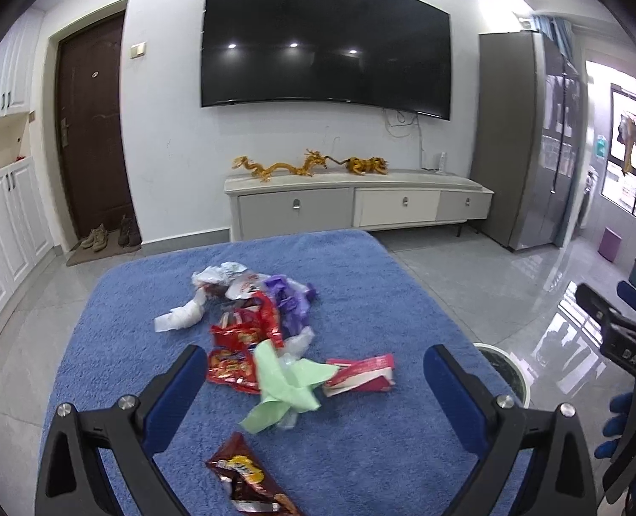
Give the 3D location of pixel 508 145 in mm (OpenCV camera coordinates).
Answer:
(1374, -839, 1382)

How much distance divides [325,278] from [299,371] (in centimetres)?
19.9

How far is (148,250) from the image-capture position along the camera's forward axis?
1.38 m

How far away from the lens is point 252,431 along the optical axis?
184 millimetres

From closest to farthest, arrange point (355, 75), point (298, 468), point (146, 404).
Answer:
1. point (146, 404)
2. point (298, 468)
3. point (355, 75)

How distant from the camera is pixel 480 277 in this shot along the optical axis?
1.28 metres

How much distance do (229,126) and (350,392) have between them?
1.38 metres

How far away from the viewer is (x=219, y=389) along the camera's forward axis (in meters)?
0.24

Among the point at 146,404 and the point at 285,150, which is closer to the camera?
the point at 146,404

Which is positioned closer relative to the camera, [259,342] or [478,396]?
[478,396]

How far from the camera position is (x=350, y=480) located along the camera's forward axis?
16.1cm

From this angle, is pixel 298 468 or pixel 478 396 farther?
pixel 298 468

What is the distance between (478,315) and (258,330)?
111.6 centimetres

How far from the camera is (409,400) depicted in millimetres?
230

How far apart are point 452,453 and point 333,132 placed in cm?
153.2

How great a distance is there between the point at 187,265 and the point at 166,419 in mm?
429

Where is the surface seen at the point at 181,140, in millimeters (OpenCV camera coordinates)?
(-729, -642, 1157)

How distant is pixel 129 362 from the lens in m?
0.25

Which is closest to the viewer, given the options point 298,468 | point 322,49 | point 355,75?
point 298,468

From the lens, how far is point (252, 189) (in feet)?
3.71

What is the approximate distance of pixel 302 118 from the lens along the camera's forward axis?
51.42 inches

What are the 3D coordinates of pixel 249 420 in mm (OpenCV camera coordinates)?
(-56, 133, 178)

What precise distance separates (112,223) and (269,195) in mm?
1596
